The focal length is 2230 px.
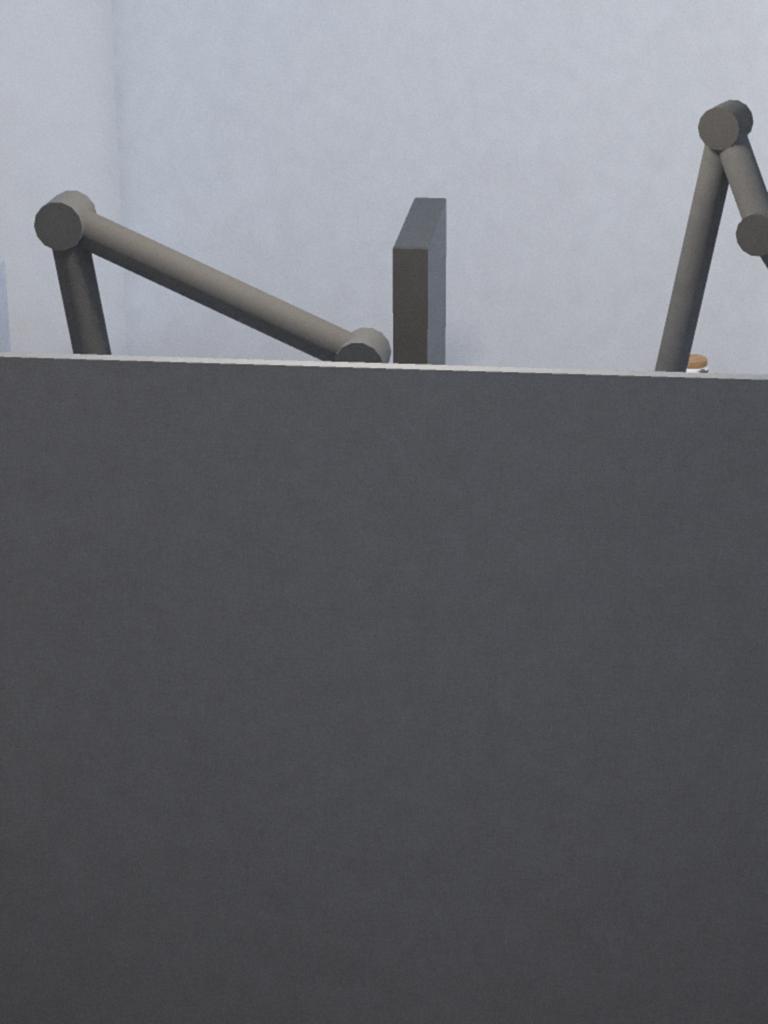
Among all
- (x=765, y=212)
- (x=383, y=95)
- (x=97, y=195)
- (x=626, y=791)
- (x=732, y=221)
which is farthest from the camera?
(x=97, y=195)

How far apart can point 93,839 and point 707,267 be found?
124.1 cm

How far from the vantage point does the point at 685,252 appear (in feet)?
10.97

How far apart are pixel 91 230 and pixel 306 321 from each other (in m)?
0.34

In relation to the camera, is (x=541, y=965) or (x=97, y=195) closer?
(x=541, y=965)

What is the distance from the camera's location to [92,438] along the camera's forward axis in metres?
2.79

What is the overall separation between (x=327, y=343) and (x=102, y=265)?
4220 mm

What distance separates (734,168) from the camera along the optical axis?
10.645 feet

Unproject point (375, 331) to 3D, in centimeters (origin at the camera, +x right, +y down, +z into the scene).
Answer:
(-1.2, -26.3, 325.2)

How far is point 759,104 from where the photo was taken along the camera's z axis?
5505mm

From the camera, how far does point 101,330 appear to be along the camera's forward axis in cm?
331.1

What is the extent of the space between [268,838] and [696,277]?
107.2cm

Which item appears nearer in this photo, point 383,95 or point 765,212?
point 765,212

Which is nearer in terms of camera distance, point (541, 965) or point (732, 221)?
point (541, 965)

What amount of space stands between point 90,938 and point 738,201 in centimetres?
139.8

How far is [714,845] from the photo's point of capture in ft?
9.52

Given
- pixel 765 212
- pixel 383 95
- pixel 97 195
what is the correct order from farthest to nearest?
pixel 97 195 → pixel 383 95 → pixel 765 212

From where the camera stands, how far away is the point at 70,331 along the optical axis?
331.1 cm

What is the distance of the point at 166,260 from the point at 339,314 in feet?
11.51

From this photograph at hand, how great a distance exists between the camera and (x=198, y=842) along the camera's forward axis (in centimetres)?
298.6

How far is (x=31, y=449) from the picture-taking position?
2810 millimetres

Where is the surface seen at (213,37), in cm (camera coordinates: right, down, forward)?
(-51.9, -144.3, 678.9)

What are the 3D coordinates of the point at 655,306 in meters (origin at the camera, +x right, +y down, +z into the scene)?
(0.717, -0.543, 5.894)
